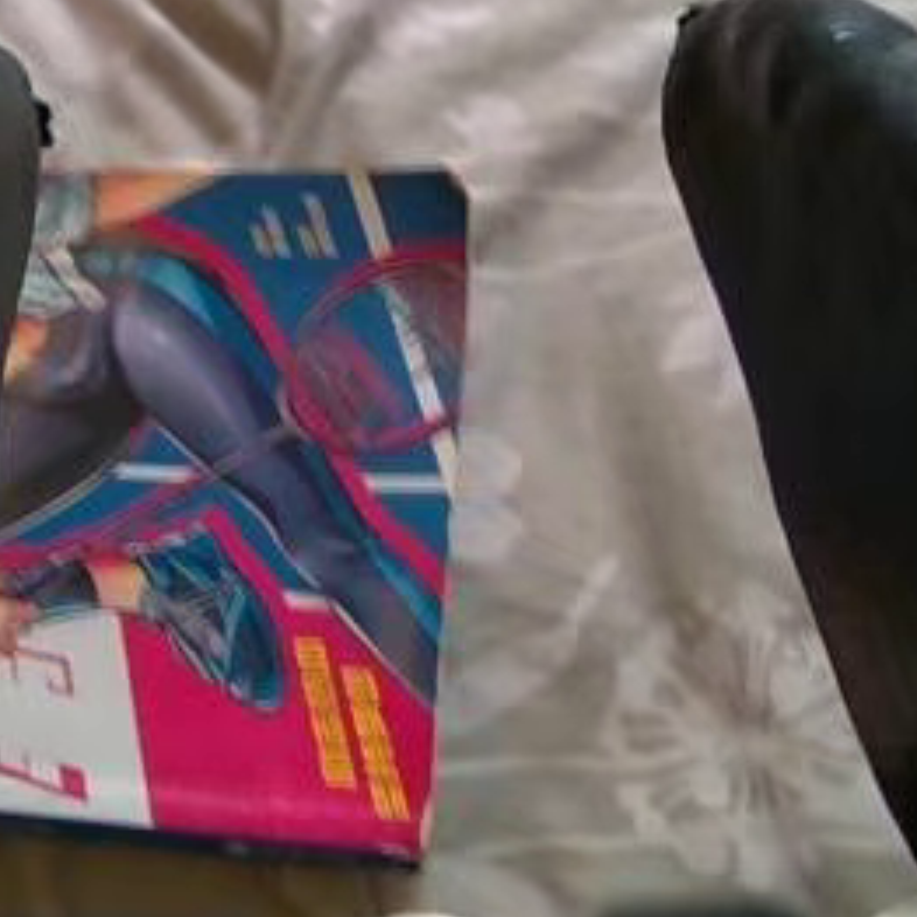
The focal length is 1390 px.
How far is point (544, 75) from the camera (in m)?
0.37
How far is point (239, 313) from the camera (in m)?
0.31
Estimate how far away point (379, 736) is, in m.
0.26
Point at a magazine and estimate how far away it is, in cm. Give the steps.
Pixel: (218, 491)
Endpoints: (180, 834), (244, 176)
Size in pixels = √((244 − 180)² + (834 − 176)²) = 661 px
Actual size ≈ 14.7 cm
Depth = focal length × actual size ÷ size in pixels = 1390 × 14.7 ÷ 661 = 30.9 cm
